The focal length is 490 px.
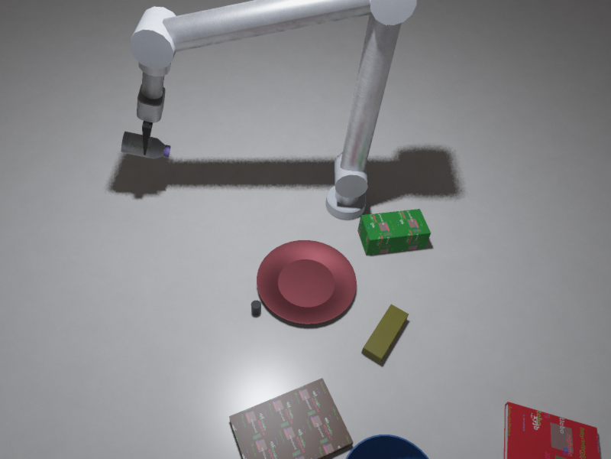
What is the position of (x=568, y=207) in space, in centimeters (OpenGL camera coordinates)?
(76.7, 6.3, -141.8)

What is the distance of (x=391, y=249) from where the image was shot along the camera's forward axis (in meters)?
1.262

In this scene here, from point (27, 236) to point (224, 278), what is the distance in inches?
20.49

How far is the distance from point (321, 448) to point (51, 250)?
0.808 m

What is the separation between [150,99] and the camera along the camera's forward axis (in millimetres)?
1080

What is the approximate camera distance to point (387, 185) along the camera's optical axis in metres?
1.431

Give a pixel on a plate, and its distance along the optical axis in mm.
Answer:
[306,281], 1192 mm

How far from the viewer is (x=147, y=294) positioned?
3.761 ft

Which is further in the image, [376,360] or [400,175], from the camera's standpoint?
[400,175]

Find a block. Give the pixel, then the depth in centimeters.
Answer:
[385,333], 108.9 centimeters

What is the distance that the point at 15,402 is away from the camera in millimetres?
970

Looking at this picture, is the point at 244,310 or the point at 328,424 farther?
the point at 244,310

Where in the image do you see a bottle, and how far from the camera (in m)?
(137, 146), 1.197 m

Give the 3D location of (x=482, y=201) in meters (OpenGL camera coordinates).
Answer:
(0.513, 0.081, -1.412)

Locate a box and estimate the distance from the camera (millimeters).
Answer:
(393,232), 1232 millimeters

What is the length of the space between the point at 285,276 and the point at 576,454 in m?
0.709

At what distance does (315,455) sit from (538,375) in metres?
0.530

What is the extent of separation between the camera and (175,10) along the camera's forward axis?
2021 mm

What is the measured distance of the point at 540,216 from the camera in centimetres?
138.9

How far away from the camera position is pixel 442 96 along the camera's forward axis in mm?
1742

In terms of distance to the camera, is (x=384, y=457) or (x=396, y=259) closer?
(x=384, y=457)
